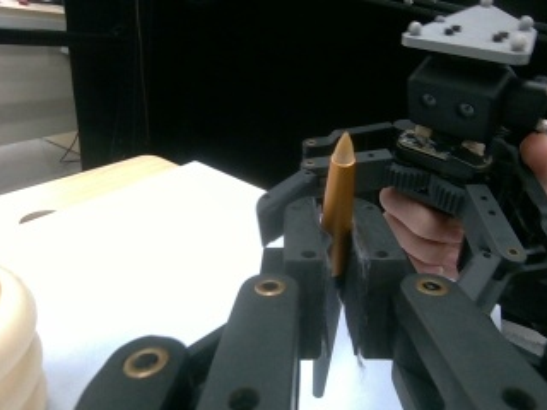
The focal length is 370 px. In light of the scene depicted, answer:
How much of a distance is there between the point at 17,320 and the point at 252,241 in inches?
11.14

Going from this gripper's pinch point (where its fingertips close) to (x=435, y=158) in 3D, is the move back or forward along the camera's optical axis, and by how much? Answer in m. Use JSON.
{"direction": "forward", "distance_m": 0.074}

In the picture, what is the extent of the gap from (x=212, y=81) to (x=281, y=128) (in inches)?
12.59

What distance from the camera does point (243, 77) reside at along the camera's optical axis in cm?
128.4

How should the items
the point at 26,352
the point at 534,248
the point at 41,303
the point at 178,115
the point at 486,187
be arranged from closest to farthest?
the point at 534,248 → the point at 486,187 → the point at 26,352 → the point at 41,303 → the point at 178,115

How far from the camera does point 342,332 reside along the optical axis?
34.4 cm

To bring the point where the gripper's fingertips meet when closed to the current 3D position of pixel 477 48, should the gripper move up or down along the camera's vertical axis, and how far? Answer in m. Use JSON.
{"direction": "up", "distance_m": 0.077}

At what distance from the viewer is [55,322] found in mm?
303

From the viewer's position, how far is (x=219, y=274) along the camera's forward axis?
0.390 meters

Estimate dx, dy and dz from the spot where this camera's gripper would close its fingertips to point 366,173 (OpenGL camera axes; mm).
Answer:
(33, 24, -78)

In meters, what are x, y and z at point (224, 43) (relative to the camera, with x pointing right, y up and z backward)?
(-0.166, 0.555, -1.280)

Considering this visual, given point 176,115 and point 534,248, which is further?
point 176,115

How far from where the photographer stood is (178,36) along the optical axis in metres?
1.368

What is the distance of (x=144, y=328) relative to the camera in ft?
1.024

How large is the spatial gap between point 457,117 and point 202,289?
275 millimetres

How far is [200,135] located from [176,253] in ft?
3.666

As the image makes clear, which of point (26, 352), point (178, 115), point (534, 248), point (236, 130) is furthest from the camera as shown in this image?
point (178, 115)

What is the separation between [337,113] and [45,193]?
2.840ft

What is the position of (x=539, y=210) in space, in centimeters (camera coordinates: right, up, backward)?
(10.9, -0.2, -14.5)

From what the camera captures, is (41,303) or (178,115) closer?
(41,303)

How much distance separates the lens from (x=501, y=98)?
169 millimetres

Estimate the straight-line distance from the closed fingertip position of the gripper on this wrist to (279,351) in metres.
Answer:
0.062

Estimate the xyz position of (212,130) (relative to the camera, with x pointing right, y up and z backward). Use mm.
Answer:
(-229, 283, -1425)

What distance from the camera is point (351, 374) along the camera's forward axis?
0.305m

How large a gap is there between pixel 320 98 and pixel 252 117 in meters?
0.270

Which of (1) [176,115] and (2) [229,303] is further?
(1) [176,115]

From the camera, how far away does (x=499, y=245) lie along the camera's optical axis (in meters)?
0.136
